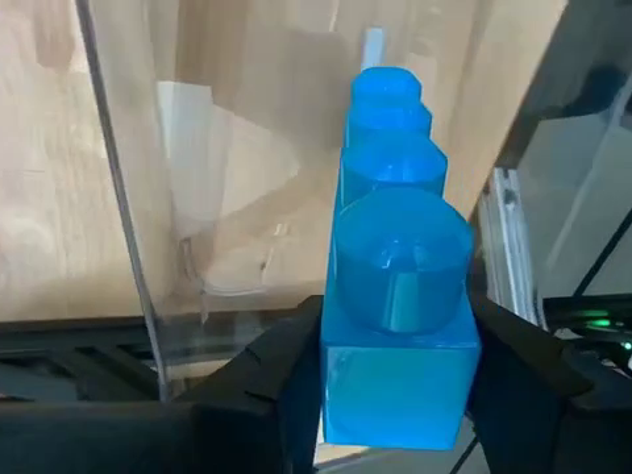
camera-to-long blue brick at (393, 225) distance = 7.2 cm
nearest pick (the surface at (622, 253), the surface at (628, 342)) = The surface at (628, 342)
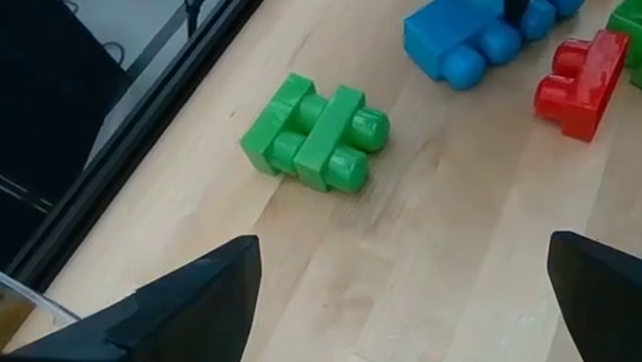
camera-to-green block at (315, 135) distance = 29.3 cm
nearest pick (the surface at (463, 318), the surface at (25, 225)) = The surface at (463, 318)
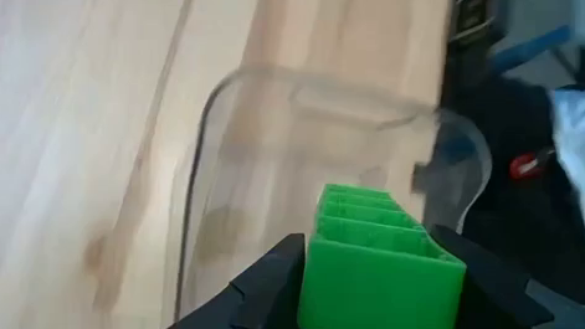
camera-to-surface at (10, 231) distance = 22.0 cm
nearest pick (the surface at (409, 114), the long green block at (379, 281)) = The long green block at (379, 281)
